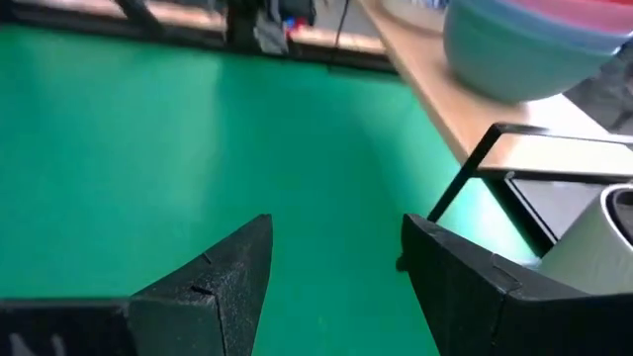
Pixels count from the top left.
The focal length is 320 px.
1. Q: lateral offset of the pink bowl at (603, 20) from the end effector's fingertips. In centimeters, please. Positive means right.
19.3
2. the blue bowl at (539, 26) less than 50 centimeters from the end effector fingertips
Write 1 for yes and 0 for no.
1
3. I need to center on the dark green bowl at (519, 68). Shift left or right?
right
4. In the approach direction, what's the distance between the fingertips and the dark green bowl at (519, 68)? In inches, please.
7.2
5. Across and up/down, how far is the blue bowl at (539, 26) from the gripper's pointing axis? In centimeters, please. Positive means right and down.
[15.6, -7.8]
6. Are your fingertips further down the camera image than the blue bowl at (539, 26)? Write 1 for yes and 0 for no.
1
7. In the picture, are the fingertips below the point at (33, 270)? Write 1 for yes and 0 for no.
0
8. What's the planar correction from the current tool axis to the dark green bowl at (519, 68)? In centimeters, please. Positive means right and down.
[16.0, -4.8]
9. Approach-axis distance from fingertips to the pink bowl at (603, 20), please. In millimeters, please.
154
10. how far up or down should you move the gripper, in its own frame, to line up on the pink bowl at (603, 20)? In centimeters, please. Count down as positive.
-8.1
